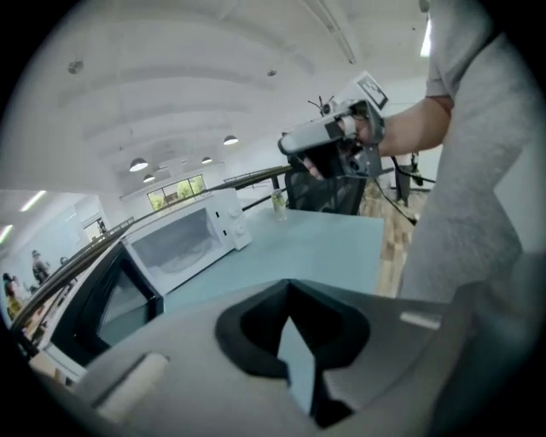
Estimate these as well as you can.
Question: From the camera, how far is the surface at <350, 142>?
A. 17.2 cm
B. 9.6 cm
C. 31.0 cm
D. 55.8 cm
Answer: A.

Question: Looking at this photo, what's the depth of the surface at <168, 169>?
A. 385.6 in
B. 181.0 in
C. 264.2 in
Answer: B.

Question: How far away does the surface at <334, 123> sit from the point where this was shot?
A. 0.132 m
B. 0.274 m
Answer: A.

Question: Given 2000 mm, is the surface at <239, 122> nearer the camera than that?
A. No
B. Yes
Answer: A.

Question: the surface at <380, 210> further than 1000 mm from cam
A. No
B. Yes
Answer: B.

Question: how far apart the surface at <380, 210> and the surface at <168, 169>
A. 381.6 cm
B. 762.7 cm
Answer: B.

